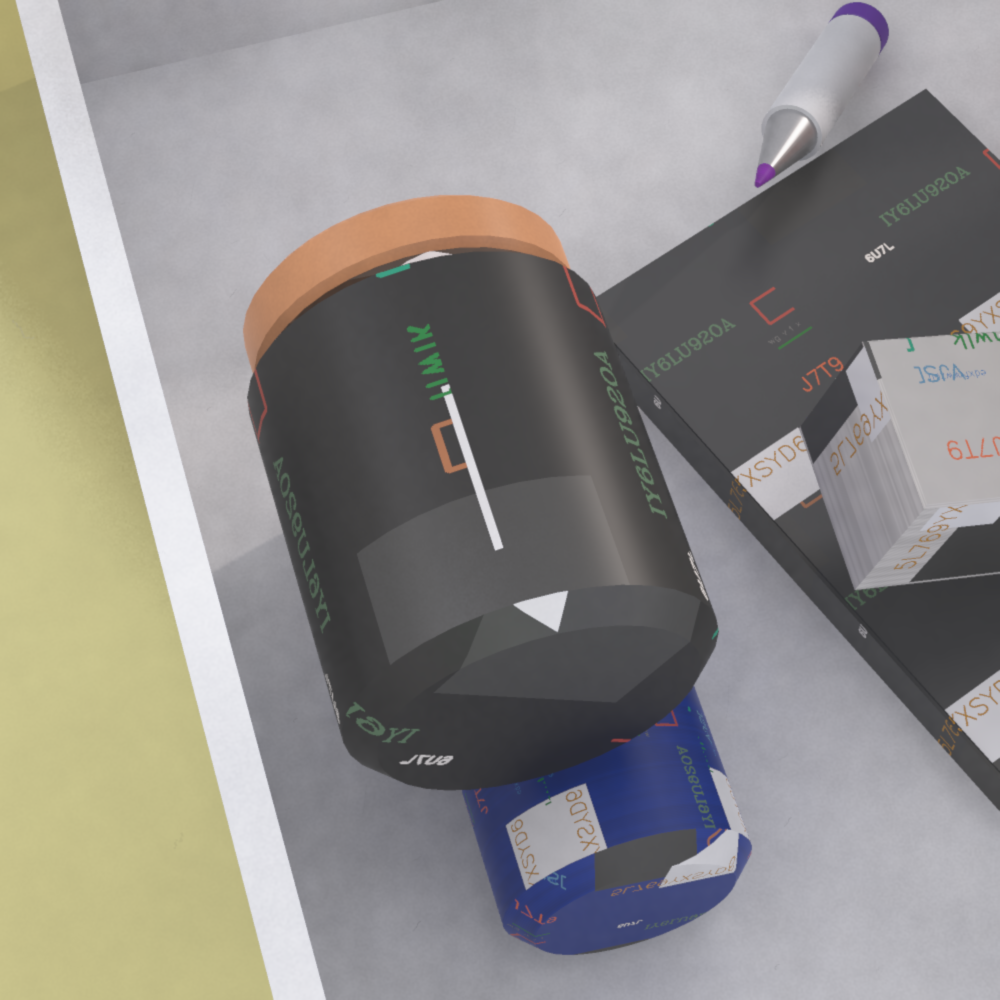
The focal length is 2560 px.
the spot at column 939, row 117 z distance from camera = 725 millimetres
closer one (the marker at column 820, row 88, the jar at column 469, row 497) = the jar
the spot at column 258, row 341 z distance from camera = 573 millimetres
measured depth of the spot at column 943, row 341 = 602 millimetres
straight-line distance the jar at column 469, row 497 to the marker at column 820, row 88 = 238 millimetres
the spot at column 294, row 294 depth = 562 millimetres
